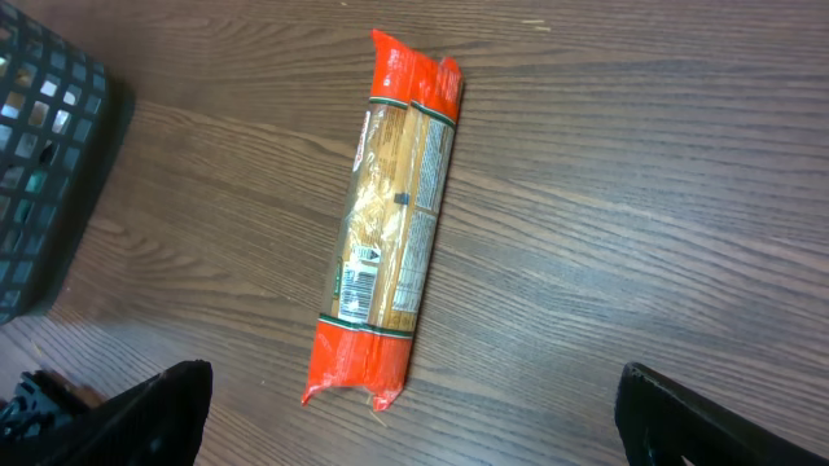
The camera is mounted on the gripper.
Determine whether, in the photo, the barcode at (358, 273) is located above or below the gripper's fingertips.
above
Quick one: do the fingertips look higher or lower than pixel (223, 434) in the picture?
higher
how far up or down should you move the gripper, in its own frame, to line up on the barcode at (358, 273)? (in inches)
down by 3.6
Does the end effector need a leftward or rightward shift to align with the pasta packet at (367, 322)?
left
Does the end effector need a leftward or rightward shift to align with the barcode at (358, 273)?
left
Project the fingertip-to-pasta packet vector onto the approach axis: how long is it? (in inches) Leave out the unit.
7.4
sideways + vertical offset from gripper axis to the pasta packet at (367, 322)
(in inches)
left by 1.3 / down by 4.9
